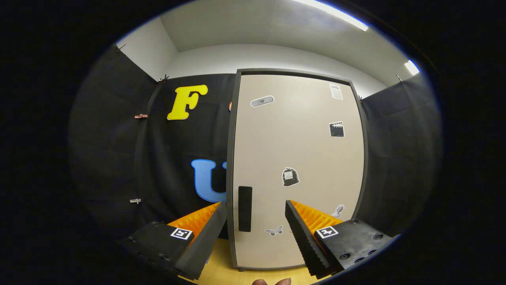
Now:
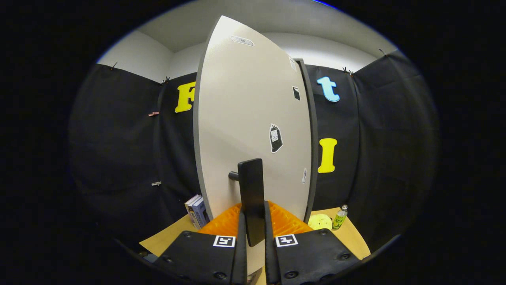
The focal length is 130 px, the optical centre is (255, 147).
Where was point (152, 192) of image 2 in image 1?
[130, 210]
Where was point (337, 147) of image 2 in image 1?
hidden
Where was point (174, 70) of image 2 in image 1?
[174, 70]
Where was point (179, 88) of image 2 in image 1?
[177, 90]
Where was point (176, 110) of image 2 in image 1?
[169, 116]
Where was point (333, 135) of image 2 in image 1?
hidden
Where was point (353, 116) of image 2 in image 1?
hidden
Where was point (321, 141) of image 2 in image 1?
hidden
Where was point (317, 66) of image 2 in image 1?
hidden
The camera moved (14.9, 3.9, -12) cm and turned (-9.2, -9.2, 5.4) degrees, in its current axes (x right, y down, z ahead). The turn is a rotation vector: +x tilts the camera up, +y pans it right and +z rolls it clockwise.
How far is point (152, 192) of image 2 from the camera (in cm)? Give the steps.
Same point in image 1: (130, 210)
Lens distortion: too large to triangulate
Depth by eye ≈ 74.5 cm
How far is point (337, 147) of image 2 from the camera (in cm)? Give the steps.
Same point in image 1: hidden, so can't triangulate
Depth by eye ≈ 78.5 cm
